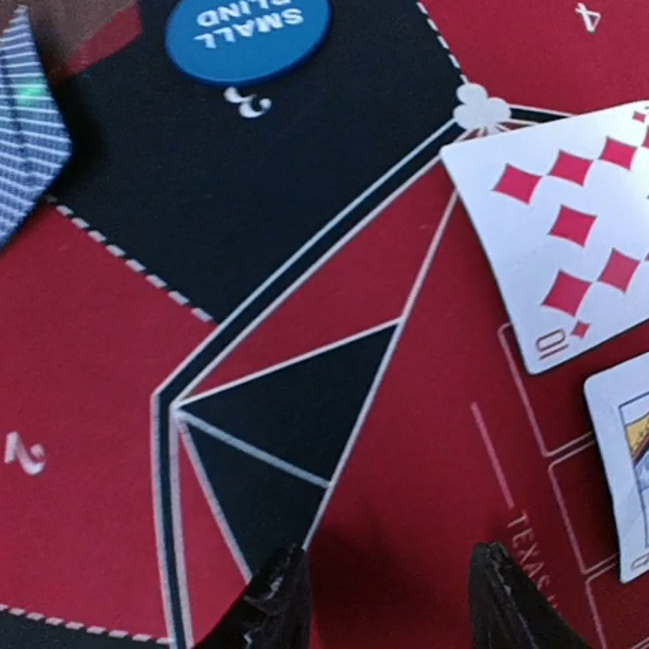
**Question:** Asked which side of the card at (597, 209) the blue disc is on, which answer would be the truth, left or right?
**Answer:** left

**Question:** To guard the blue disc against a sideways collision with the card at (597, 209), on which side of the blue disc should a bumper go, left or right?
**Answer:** right

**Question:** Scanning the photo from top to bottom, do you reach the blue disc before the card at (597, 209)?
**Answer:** yes

